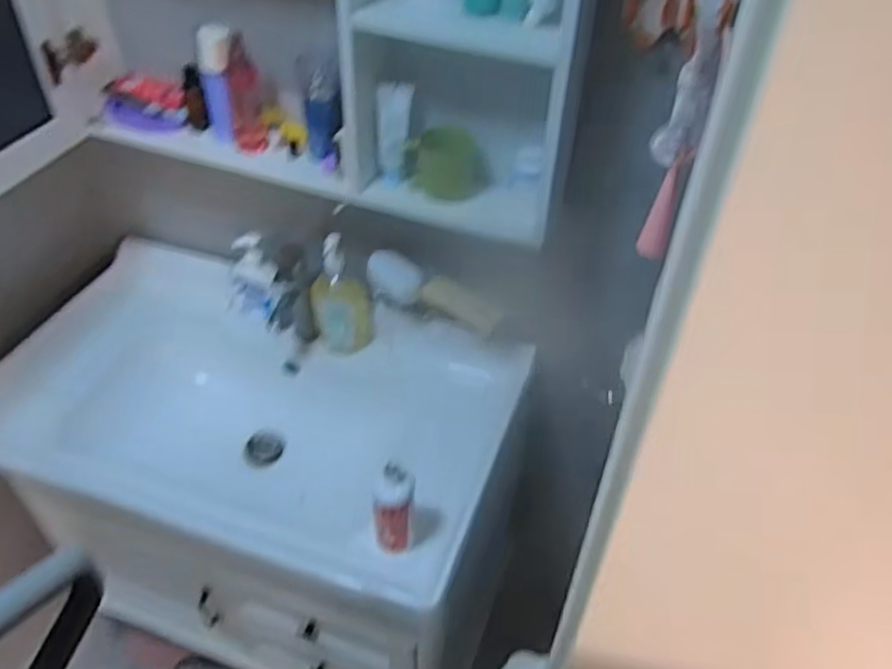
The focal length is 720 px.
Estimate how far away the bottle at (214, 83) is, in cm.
103.6
